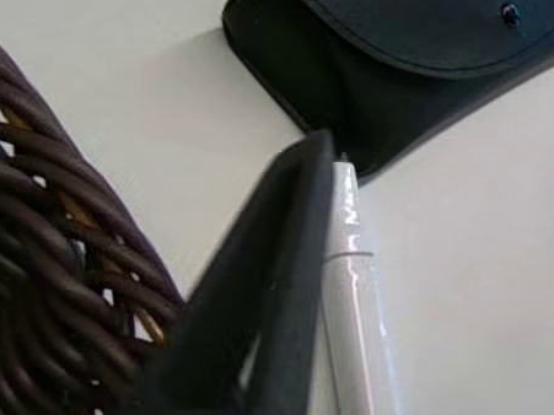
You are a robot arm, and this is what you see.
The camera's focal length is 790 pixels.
Query: Is it more than 0.57 m from the camera to the black marker at column 361, row 366? True or false?
Result: false
Query: the depth at the point at column 73, row 103? Reply in plain English.
Result: I'd say 0.253 m.
Query: Is the black pouch at column 421, row 17 farther from the camera than the point at column 59, row 407? True or false?
Result: true
Query: The point at column 194, row 226 is how far from the camera? Reply in plain English.
Result: I'd say 0.247 m.
Query: For this image, determine the depth of the point at column 79, row 26. Reply in plain English.
Result: The depth is 0.266 m.
Query: Depth of the point at column 155, row 31 from the viewer? Reply in plain English.
Result: Close to 0.274 m.
Query: Kindly provide the distance between the black pouch at column 421, row 17 and the black marker at column 361, row 366. Reply in plain English.
Result: Somewhere around 0.120 m.
Query: If I'm looking through this camera, how far away is the point at column 365, row 350? Reply in plain English.
Result: About 0.245 m from the camera.
